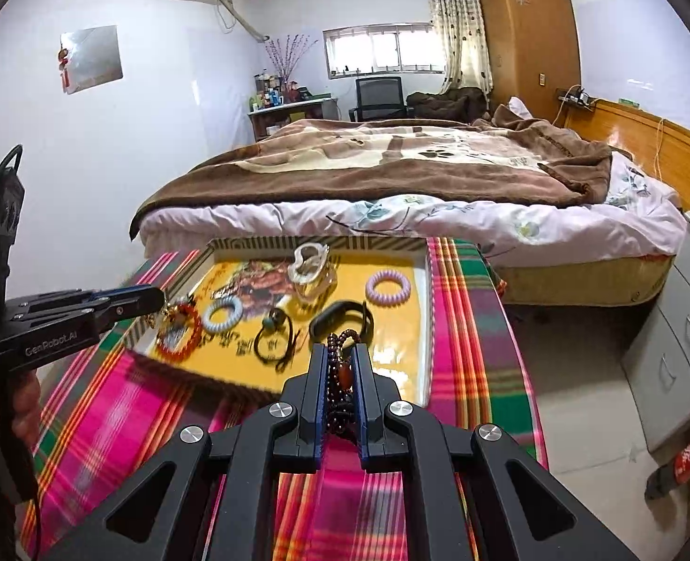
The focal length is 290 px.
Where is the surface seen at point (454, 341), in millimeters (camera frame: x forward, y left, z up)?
(260, -106, -58)

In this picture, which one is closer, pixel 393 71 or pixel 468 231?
pixel 468 231

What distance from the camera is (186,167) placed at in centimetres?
164.6

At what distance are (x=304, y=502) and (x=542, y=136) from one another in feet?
5.515

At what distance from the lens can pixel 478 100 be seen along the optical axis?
6.286 ft

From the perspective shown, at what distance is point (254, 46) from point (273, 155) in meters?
2.285

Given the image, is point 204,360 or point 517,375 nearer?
point 517,375

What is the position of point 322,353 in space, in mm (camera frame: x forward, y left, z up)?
(110, 9, -28)

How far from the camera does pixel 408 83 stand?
2180 millimetres

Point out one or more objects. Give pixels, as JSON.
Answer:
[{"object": "chain", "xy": [169, 314]}, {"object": "dark bead bracelet", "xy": [340, 379]}, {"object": "shallow yellow-floored tray", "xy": [426, 294]}]

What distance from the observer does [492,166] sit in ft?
2.770

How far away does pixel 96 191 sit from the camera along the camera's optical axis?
1000 mm

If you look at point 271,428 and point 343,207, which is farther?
point 343,207

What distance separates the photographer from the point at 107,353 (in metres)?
0.283

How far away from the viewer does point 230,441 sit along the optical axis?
6.5 cm

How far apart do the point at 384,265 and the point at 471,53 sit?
8.738 feet

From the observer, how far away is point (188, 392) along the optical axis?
240 millimetres

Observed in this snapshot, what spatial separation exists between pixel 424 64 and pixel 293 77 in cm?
129.0
